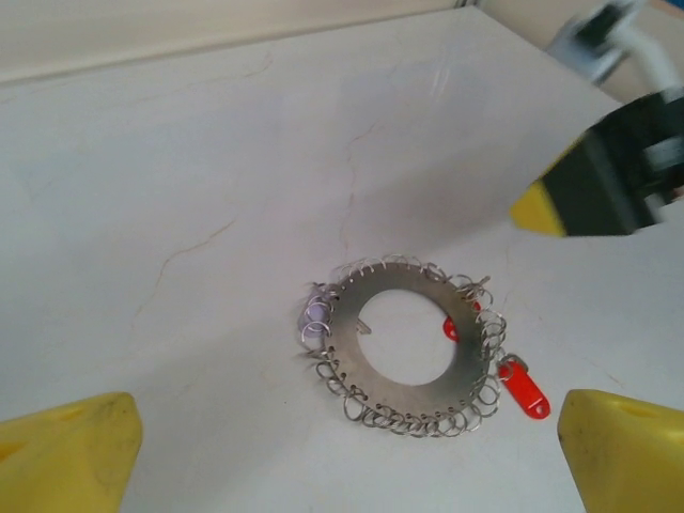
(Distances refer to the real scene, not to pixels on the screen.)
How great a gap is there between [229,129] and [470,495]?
1.350 feet

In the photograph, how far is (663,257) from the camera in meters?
0.46

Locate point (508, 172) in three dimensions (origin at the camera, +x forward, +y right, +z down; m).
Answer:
(0.502, 0.199, -0.100)

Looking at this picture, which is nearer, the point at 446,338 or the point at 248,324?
the point at 248,324

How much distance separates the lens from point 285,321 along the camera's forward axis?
338mm

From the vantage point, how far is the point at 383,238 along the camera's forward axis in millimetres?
408

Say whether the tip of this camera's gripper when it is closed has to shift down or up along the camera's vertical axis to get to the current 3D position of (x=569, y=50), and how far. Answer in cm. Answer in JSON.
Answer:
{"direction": "up", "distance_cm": 15.8}

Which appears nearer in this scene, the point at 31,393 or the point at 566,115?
the point at 31,393

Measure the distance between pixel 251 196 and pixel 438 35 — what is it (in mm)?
484

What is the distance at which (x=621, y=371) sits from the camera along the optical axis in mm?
360

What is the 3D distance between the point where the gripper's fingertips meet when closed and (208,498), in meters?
0.22

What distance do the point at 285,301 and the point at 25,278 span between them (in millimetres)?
202

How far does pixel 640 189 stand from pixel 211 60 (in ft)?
1.67

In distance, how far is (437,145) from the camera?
51.2 cm

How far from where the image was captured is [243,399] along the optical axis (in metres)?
0.30

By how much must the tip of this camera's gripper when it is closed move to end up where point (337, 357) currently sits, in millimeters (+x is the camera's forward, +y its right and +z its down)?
(229, -6, 43)

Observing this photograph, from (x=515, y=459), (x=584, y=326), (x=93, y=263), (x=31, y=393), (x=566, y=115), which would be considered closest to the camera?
(x=31, y=393)

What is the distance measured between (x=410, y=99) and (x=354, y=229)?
0.25 meters

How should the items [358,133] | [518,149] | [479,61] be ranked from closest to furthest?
[358,133] < [518,149] < [479,61]

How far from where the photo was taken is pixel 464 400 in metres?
0.32

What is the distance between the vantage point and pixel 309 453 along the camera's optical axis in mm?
283

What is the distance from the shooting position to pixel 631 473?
72 millimetres

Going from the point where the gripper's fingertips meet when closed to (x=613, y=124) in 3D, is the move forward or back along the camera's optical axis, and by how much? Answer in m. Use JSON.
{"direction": "forward", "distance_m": 0.120}

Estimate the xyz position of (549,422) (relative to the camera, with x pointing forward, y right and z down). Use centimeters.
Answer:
(32.2, 16.0, 12.9)

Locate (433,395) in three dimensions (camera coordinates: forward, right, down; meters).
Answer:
(0.319, 0.069, 0.106)

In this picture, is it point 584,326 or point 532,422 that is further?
point 584,326

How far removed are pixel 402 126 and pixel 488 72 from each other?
0.23 meters
